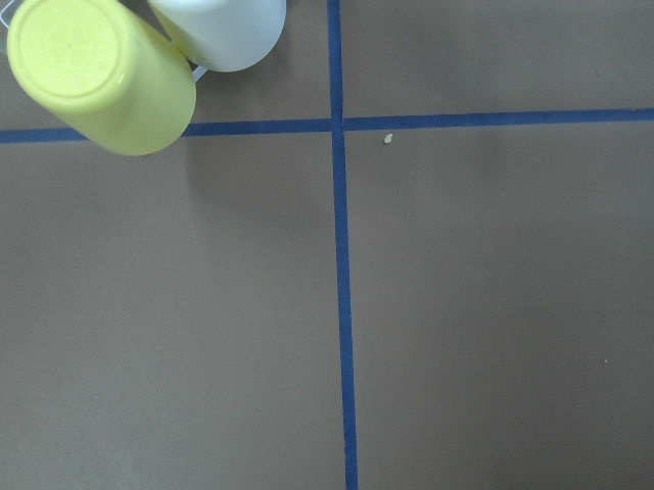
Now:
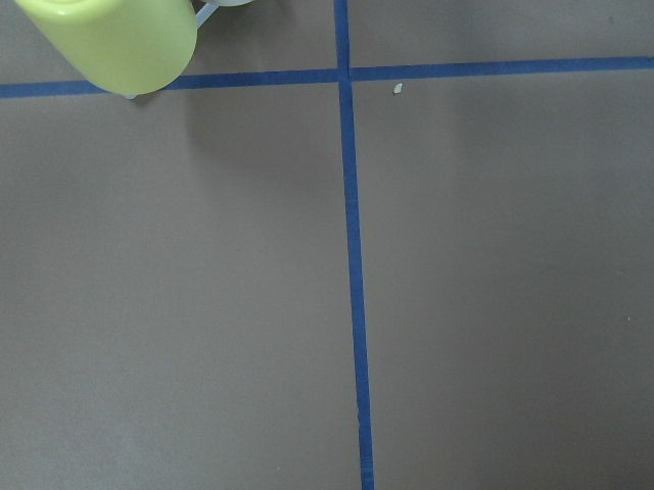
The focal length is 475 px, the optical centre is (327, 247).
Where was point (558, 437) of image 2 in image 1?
[536, 471]
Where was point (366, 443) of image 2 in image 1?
[352, 473]
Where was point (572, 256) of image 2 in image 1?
[553, 300]
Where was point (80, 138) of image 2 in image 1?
[86, 181]
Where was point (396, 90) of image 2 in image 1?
[387, 140]
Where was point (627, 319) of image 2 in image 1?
[606, 360]
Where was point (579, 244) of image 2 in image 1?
[560, 288]
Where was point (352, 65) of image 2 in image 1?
[344, 116]
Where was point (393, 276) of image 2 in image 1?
[381, 316]
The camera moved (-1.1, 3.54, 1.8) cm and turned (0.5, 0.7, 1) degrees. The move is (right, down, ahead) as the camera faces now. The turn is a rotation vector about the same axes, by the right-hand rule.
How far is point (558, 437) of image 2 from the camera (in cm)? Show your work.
In image 1: (536, 471)
Lens distortion: small
Corrected for the turn = (536, 471) rotated by (-0.5, -0.7, -1) degrees = (534, 471)
Parallax in y = 471 − 437 = 34 px
Pixels from centre = 471 − 247 = 224 px
Depth = (focal length × move down − pixels from centre × move ahead) / parallax = (475 × 3.54 − 224 × 1.8) / 34 = (1681.5 − 403.2) / 34 = 1278.3 / 34 = 37.6 cm
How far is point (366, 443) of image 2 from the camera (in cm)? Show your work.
In image 1: (352, 473)
Lens distortion: small
Corrected for the turn = (352, 473) rotated by (-0.5, -0.7, -1) degrees = (350, 478)
Parallax in y = 478 − 443 = 35 px
Pixels from centre = 478 − 247 = 231 px
Depth = (focal length × move down − pixels from centre × move ahead) / parallax = (475 × 3.54 − 231 × 1.8) / 35 = (1681.5 − 415.8) / 35 = 1265.7 / 35 = 36.2 cm
